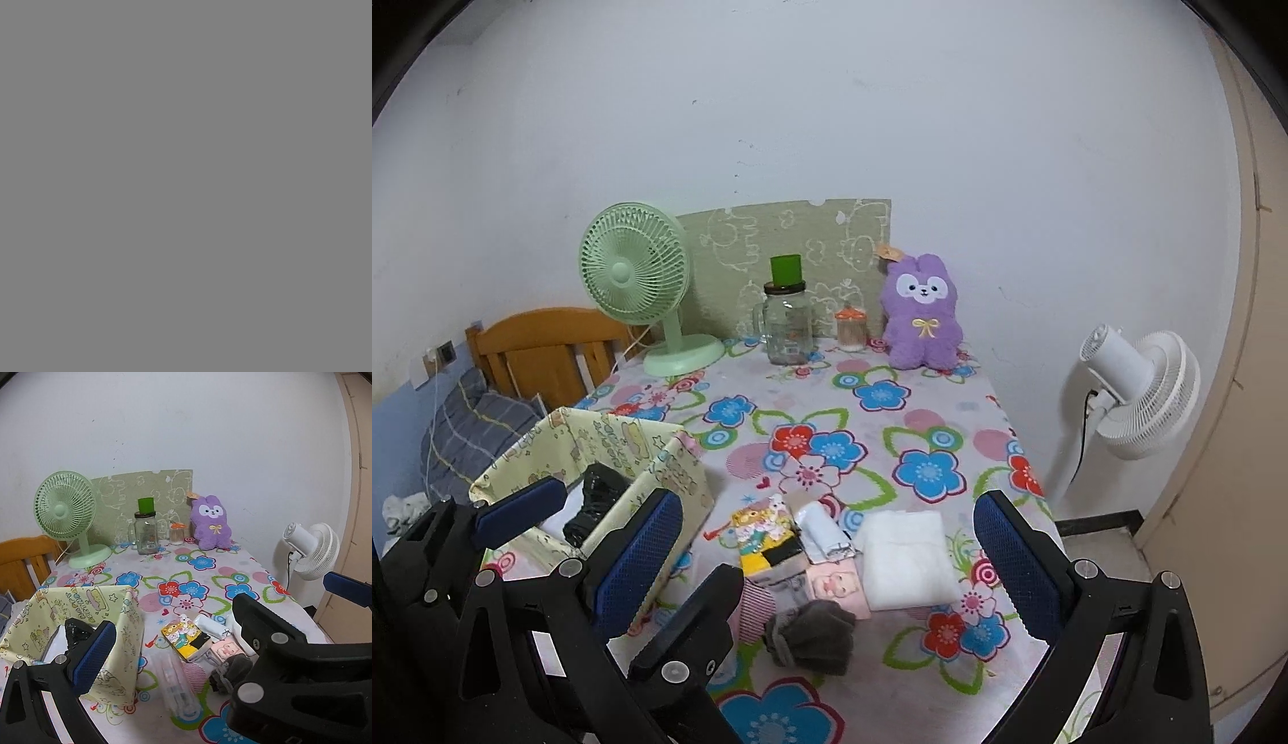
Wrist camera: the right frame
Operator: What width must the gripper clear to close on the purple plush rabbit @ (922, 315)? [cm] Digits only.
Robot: 12.0
